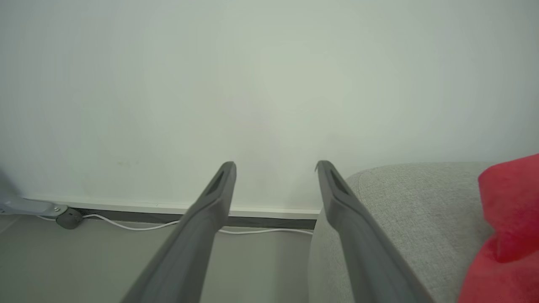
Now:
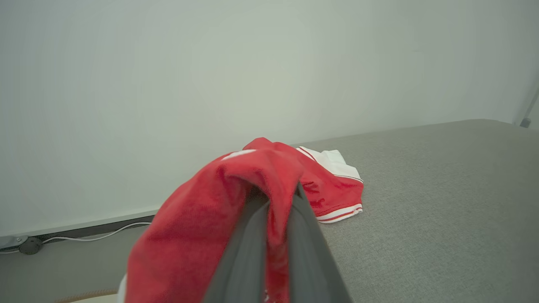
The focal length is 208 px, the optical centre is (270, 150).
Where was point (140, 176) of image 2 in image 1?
[204, 167]
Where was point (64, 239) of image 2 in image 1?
[103, 219]
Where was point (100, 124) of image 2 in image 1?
[164, 82]
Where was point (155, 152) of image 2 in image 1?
[231, 138]
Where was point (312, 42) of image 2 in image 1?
out of view
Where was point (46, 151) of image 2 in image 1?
[92, 110]
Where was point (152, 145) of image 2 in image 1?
[230, 127]
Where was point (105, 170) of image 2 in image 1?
[163, 149]
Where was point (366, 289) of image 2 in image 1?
out of view
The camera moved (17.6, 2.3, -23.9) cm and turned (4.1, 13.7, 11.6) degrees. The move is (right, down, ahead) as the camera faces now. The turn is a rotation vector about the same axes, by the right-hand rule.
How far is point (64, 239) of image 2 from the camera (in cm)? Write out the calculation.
Match in image 1: (103, 219)
Lens distortion: too large to triangulate
Estimated depth: about 65.2 cm
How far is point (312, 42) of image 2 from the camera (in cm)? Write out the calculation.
Match in image 1: out of view, so can't triangulate
Estimated depth: about 58.0 cm
